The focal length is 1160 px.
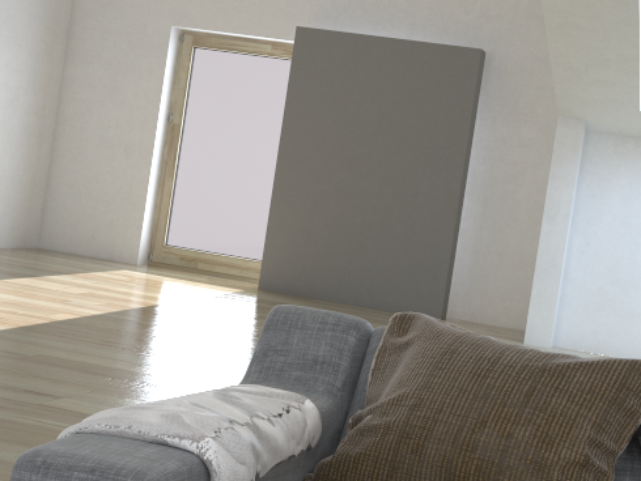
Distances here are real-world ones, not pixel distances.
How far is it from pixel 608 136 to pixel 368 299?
8.07 feet

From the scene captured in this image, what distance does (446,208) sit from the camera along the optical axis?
9.45 m

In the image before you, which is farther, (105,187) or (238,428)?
(105,187)

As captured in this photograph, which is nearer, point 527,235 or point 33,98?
point 527,235

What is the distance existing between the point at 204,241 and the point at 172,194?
53 centimetres

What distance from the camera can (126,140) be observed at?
1075 centimetres

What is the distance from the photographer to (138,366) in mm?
5452

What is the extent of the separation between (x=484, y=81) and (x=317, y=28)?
1563mm

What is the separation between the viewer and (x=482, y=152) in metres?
9.67

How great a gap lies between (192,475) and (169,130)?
9.39 m

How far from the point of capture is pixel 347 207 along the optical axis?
9.73 metres

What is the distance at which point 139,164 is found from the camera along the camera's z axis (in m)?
10.7

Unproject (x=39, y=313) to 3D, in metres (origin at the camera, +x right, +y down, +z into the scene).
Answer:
(-1.55, 0.41, 6.79)

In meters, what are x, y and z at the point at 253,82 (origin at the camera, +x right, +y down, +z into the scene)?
(-0.59, -1.41, 10.58)

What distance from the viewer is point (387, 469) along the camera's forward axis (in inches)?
76.7

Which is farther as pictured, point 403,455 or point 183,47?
point 183,47

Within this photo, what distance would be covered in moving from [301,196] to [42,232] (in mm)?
2620

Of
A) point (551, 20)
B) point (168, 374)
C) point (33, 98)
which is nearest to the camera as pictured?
point (168, 374)

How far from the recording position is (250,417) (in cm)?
180

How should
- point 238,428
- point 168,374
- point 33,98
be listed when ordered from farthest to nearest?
point 33,98 > point 168,374 > point 238,428

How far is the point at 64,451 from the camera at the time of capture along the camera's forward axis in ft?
5.18

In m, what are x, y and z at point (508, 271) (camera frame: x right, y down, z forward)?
(1.56, 0.26, 9.60)

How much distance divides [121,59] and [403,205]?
3.03 m
